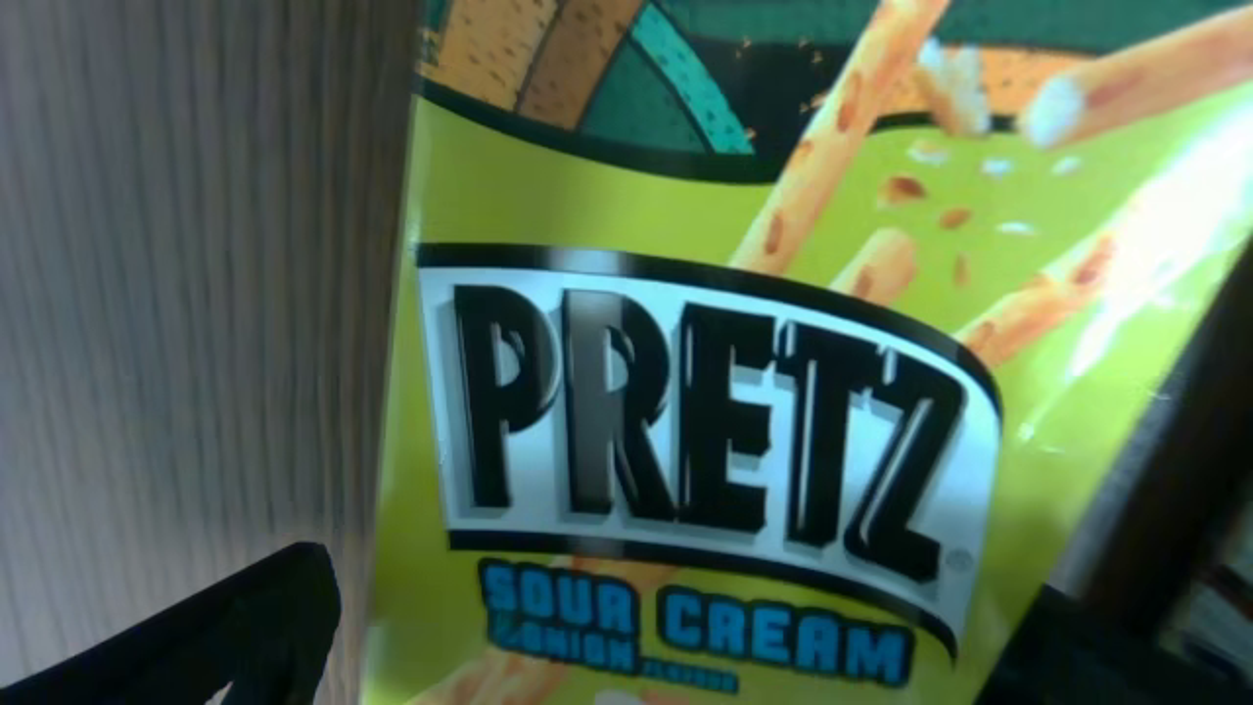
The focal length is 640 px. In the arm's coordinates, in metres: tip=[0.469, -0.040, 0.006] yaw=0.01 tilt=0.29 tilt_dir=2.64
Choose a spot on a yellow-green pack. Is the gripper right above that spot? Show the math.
Yellow-green pack: pixel (825, 237)
Spot straight below the gripper: (626, 578)
Offset right in the picture ≈ 0.023 m
Offset up in the picture ≈ 0.053 m
Picture right, in the arm's axes = (cos(yaw), sin(yaw)) = (cos(0.01), sin(0.01)) = (1.000, 0.010)
Picture up, in the arm's axes = (-sin(yaw), cos(yaw)) = (-0.010, 1.000)
Move = offset right · picture right + offset up · picture up = 0.023 · (1.000, 0.010) + 0.053 · (-0.010, 1.000) = (0.022, 0.053) m
New position = tip + move = (0.469, -0.040) + (0.022, 0.053) = (0.491, 0.013) m
Length of the move = √(0.022² + 0.053²) = 0.057 m
Lined up (within 0.02 m)? 0.057 ≥ 0.02, so no
